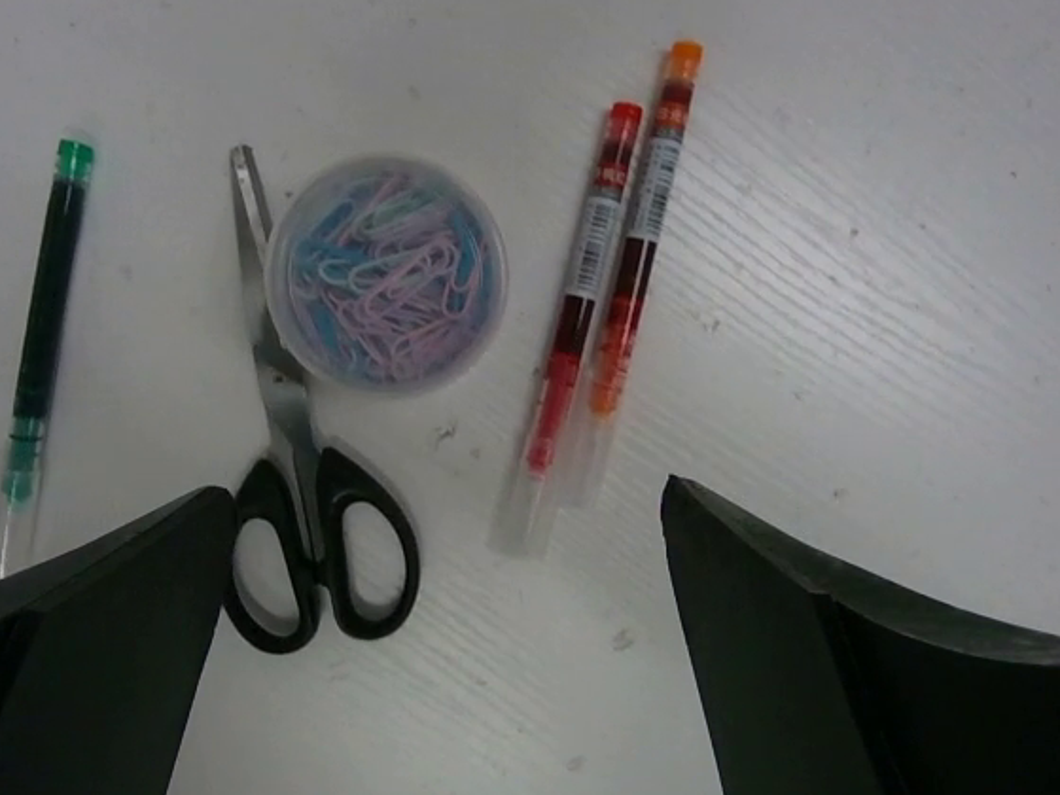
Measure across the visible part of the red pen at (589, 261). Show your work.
True size: about 13.9 cm
Endpoints: (512, 546), (632, 104)
Apparent size = sqrt((632 - 512)^2 + (546 - 104)^2) = 458 px
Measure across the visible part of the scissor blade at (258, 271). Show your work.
True size: about 6.9 cm
Endpoints: (233, 151), (280, 377)
Apparent size = sqrt((280 - 233)^2 + (377 - 151)^2) = 231 px
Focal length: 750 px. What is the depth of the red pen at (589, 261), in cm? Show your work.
Distance = focal length * true size / apparent size = 750 * 13.9 / 458 = 22.8 cm
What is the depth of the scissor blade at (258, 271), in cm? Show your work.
Distance = focal length * true size / apparent size = 750 * 6.9 / 231 = 22.4 cm
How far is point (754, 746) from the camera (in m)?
0.103
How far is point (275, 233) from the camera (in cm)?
18.1
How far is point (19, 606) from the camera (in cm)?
8.7
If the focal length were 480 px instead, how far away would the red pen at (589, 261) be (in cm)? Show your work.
Distance = focal length * true size / apparent size = 480 * 13.9 / 458 = 14.6 cm
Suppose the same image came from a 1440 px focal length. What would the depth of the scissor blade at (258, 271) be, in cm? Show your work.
Distance = focal length * true size / apparent size = 1440 * 6.9 / 231 = 43.0 cm
